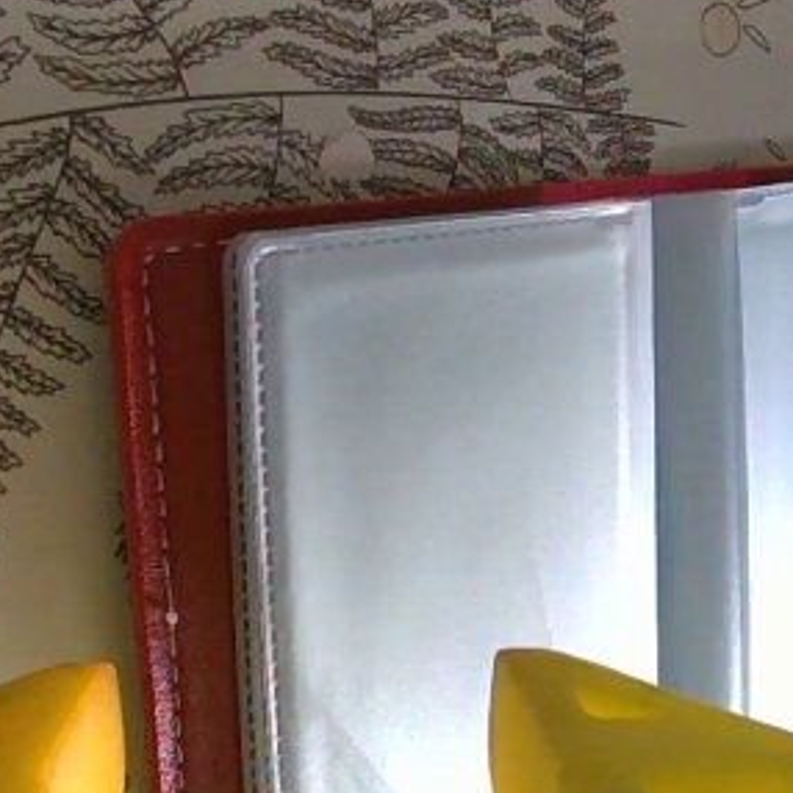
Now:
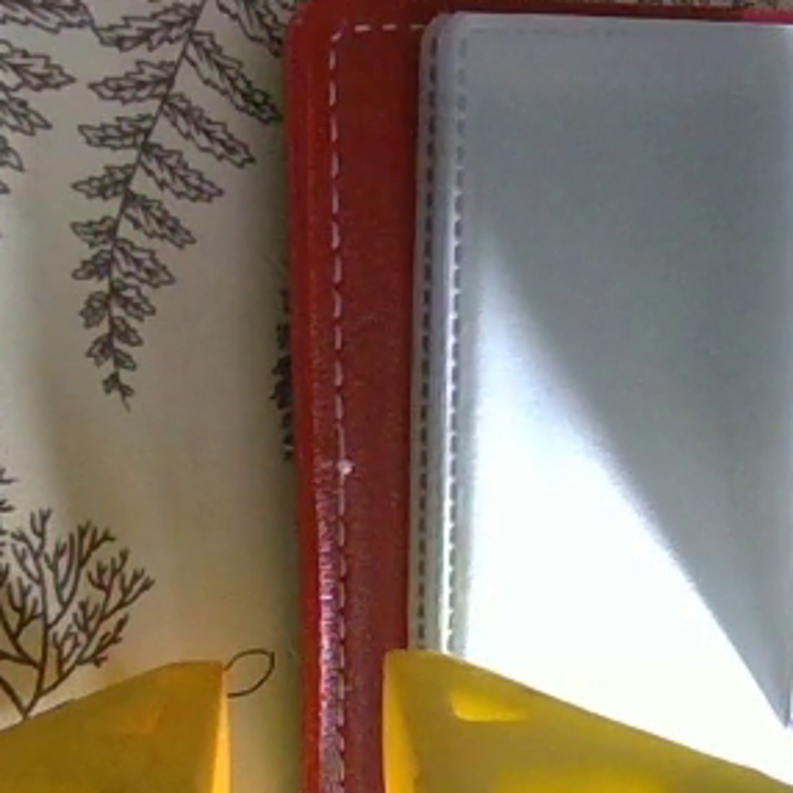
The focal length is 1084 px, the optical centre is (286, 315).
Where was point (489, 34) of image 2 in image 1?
[280, 255]
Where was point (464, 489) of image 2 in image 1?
[284, 633]
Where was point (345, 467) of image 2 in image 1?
[173, 617]
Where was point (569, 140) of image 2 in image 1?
[369, 324]
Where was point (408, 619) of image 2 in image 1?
[245, 741]
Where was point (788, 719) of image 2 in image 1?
out of view
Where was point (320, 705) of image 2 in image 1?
out of view
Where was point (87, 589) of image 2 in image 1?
out of view
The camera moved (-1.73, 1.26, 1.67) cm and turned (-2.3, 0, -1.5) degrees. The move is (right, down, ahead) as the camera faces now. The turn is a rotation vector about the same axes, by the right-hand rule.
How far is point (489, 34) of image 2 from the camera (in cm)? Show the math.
Same point in image 1: (280, 255)
Lens distortion: small
Corrected for the turn = (280, 255) rotated by (2.3, 0, 1.5) degrees = (282, 211)
Disparity in x = 282 - 489 = -207 px
Pixels from centre = 282 - 286 = -4 px
Depth = (focal length × move right - pixels from centre × move ahead) / disparity = (1084 × (-1.73) - (-4) × 1.67) / (-207) = (-1875.32 - (-6.68)) / (-207) = -1868.64 / (-207) = 9.0 cm
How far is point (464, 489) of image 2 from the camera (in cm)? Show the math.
Same point in image 1: (284, 633)
Lens distortion: small
Corrected for the turn = (284, 633) rotated by (2.3, 0, 1.5) degrees = (276, 586)
Disparity in x = 276 - 464 = -188 px
Pixels from centre = 276 - 286 = -10 px
Depth = (focal length × move right - pixels from centre × move ahead) / disparity = (1084 × (-1.73) - (-10) × 1.67) / (-188) = (-1875.32 - (-16.7)) / (-188) = -1858.62 / (-188) = 9.9 cm
